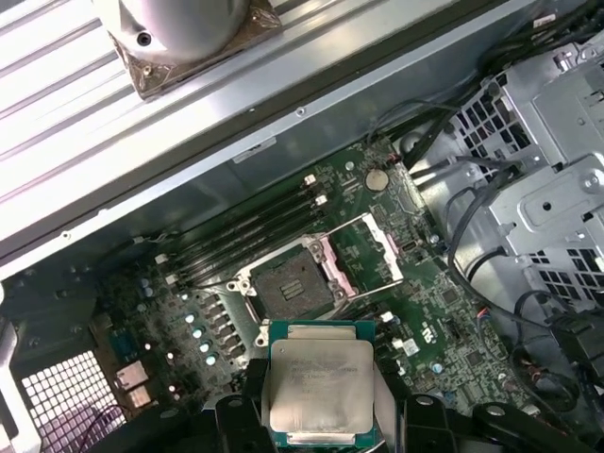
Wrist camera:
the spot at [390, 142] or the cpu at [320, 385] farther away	spot at [390, 142]
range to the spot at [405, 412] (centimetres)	10.7
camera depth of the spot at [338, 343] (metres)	0.156
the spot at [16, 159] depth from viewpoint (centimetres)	37.4
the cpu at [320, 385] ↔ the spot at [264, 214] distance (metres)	0.206
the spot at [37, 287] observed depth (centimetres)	23.5
